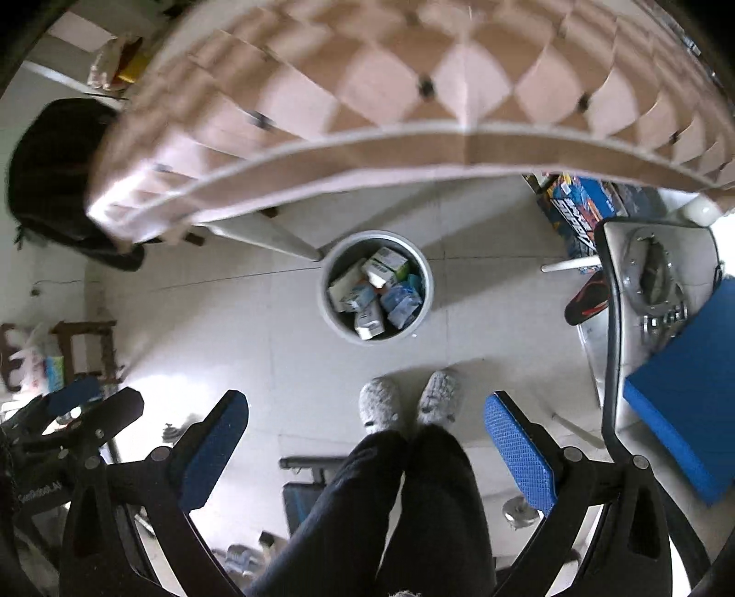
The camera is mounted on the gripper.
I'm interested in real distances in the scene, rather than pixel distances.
The estimated distance from the spot at pixel (494,263) to the spot at pixel (279,424) is 90 centimeters.
The estimated distance from the spot at pixel (485,281) to the spot at pixel (147,374) is 160 centimeters.
The estimated distance from the spot at pixel (500,463) to the spot at pixel (218,520) is 139 centimeters.
From where the picture was taken, the spot at pixel (500,463) is about 76 centimeters away.
Relative to the camera, the spot at pixel (279,373) sits at a depth of 94 centimeters.
